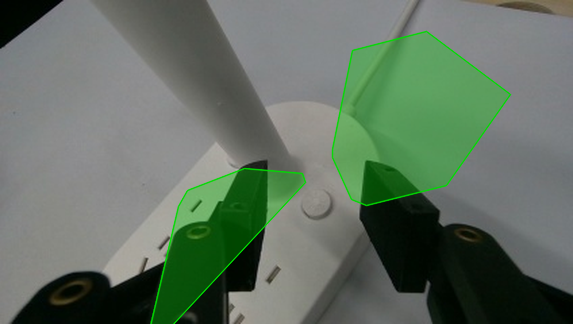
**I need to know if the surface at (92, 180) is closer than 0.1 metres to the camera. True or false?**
False

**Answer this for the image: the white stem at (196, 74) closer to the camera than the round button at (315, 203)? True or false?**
True

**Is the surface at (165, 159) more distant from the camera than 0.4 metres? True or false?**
False

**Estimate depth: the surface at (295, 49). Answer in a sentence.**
The camera is 0.235 metres from the surface at (295, 49).

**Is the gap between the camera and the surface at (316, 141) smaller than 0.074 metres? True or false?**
False

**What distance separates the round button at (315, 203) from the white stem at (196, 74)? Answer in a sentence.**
My estimate is 0.080 metres.

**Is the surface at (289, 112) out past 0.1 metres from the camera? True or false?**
True

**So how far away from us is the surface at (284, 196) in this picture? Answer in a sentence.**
It's 0.141 metres away.

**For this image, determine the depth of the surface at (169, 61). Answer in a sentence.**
The surface at (169, 61) sits about 0.073 metres away.

